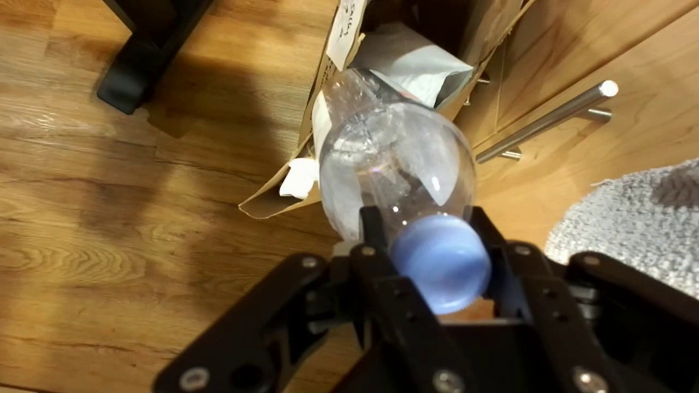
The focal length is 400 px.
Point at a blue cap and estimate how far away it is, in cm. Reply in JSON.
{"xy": [442, 262], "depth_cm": 13.4}
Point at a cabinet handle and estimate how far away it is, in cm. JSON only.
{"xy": [551, 120], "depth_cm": 29.8}
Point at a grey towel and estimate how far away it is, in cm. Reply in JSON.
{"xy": [633, 229], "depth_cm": 16.4}
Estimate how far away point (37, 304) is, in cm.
79.7
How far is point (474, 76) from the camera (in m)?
0.382
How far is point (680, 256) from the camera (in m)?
0.142
